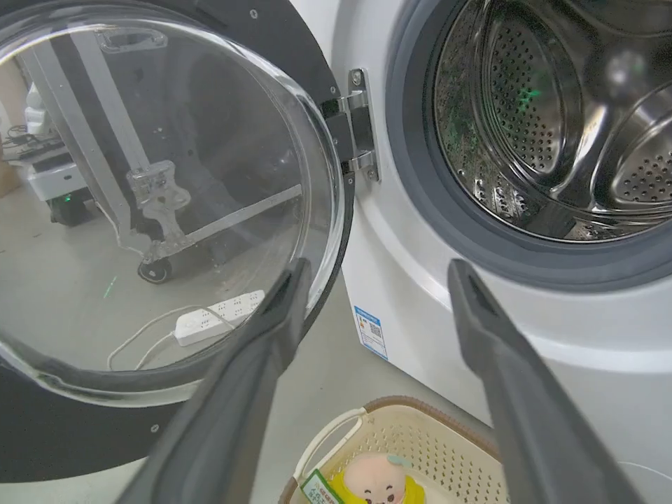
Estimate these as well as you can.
Q1. Which of the spot at pixel (589, 399) and the spot at pixel (372, 385) is at the front, depth-wise?
A1. The closer one is the spot at pixel (589, 399).

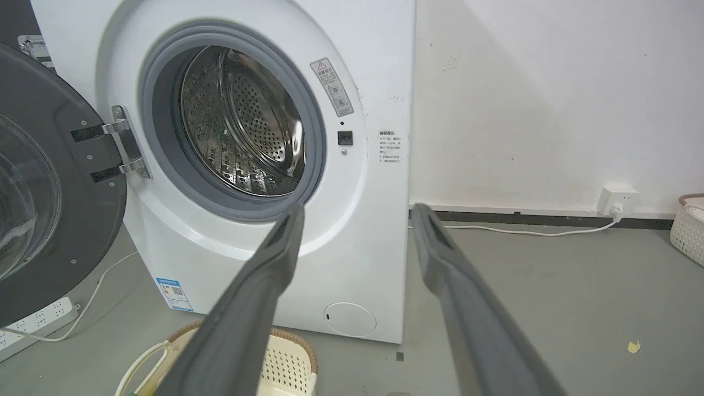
Q2. Which of the spot at pixel (152, 336) and the spot at pixel (81, 113) is at the front, depth-wise?
A2. The closer one is the spot at pixel (81, 113).

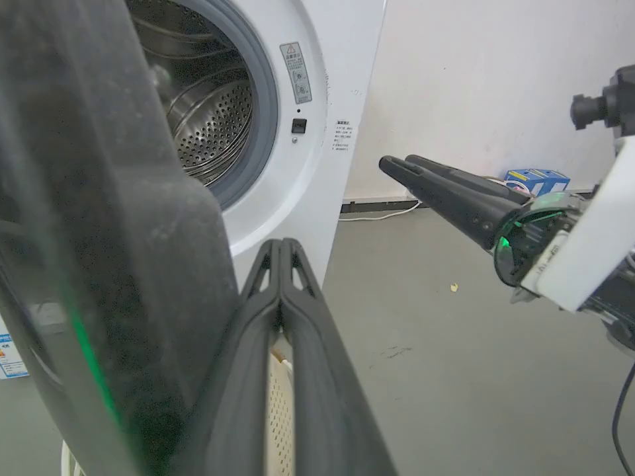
Q3. Which of the spot at pixel (365, 209) and the spot at pixel (284, 192) is at the front, depth-wise?
A3. The closer one is the spot at pixel (284, 192).

